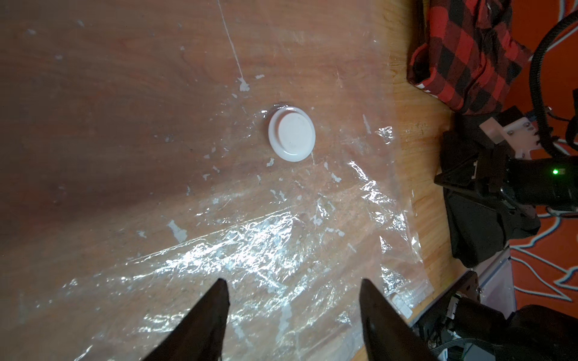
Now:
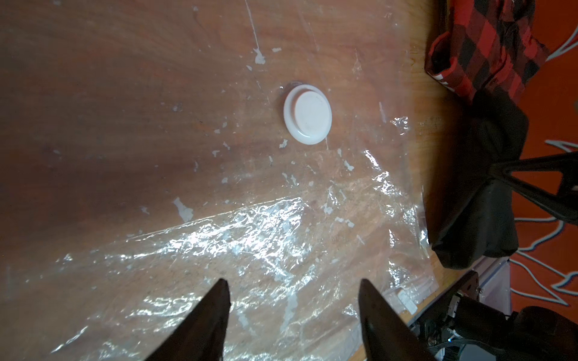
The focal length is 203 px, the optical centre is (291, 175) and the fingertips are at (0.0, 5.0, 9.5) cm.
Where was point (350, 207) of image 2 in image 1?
[339, 217]
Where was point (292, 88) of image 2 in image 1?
[276, 111]
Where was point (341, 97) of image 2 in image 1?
[325, 113]
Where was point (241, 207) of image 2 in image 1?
[232, 225]
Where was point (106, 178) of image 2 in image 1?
[106, 207]
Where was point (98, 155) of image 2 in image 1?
[98, 187]
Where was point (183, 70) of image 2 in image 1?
[173, 104]
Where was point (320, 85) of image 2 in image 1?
[302, 105]
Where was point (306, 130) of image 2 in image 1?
[290, 149]
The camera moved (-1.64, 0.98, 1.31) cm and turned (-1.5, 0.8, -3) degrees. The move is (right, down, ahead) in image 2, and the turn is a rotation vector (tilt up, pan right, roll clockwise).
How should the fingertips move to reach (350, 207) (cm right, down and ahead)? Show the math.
Match in image 1: (339, 217)
Lens distortion: small
Corrected for the turn = (339, 217) rotated by (1.5, -0.8, 3) degrees = (334, 214)
Parallax in x = 334 - 350 = -16 px
Pixels from centre = 334 - 291 = 43 px
Depth = (focal length * move right - pixels from centre * move ahead) / parallax = (203 * (-1.64) - 43 * 1.31) / (-16) = (-332.92 - 56.33) / (-16) = -389.25 / (-16) = 24.3 cm
Right of the camera ~ 7.1 cm
Down from the camera ~ 3.6 cm
Offset = (right, down, depth) - fingertips = (7.1, 3.6, 24.3) - (0.0, 5.0, 9.5) = (7.1, -1.4, 14.8) cm
Between the fingers? no
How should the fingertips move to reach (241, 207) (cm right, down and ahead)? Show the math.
Match in image 1: (232, 225)
Lens distortion: small
Corrected for the turn = (232, 225) rotated by (1.5, -0.8, 3) degrees = (227, 216)
Parallax in x = 227 - 241 = -14 px
Pixels from centre = 227 - 291 = -64 px
Depth = (focal length * move right - pixels from centre * move ahead) / parallax = (203 * (-1.64) - (-64) * 1.31) / (-14) = (-332.92 - (-83.84)) / (-14) = -249.08 / (-14) = 17.8 cm
Right of the camera ~ -4.4 cm
Down from the camera ~ 2.6 cm
Offset = (right, down, depth) - fingertips = (-4.4, 2.6, 17.8) - (0.0, 5.0, 9.5) = (-4.4, -2.4, 8.3) cm
Between the fingers? no
